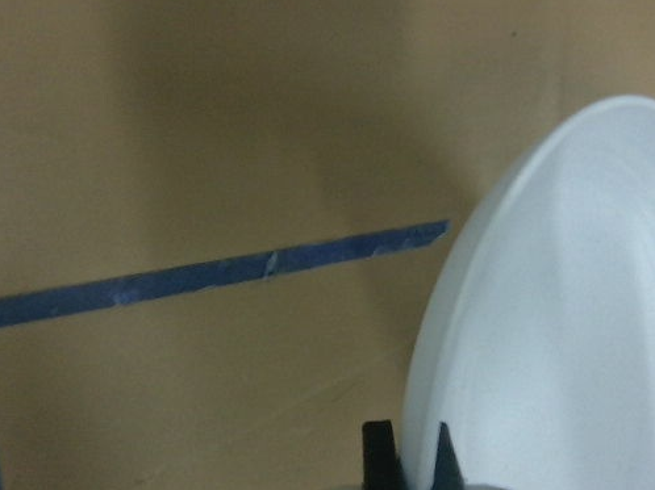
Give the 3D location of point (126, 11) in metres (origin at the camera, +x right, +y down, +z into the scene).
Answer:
(-0.064, -0.075, 0.198)

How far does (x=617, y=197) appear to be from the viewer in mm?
302

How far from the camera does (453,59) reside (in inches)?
9.64

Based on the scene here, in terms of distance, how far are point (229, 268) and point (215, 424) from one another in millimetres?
62

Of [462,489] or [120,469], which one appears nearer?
[462,489]

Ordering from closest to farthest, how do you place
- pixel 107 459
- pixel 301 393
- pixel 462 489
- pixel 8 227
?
pixel 462 489 → pixel 8 227 → pixel 107 459 → pixel 301 393

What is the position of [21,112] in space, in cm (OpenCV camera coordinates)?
(-9.4, -4.1, 19.2)

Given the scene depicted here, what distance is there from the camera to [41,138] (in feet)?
0.642

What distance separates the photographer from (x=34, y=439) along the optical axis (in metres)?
0.213

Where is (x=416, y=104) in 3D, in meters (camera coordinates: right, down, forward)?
(0.036, -0.056, 0.243)

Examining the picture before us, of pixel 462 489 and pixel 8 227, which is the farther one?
pixel 8 227

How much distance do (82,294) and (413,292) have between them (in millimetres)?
130

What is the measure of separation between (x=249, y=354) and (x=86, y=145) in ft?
0.314

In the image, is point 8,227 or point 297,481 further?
point 297,481

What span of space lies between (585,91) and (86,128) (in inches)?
8.31

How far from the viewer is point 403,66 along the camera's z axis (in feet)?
0.779

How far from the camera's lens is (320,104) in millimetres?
228

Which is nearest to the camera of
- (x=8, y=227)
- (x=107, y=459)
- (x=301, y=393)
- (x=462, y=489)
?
(x=462, y=489)

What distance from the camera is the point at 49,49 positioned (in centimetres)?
19.1

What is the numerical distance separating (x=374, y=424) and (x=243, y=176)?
0.106 m

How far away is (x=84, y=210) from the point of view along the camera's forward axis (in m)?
0.205

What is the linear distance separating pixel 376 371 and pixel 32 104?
16.4 centimetres

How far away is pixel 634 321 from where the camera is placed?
265mm
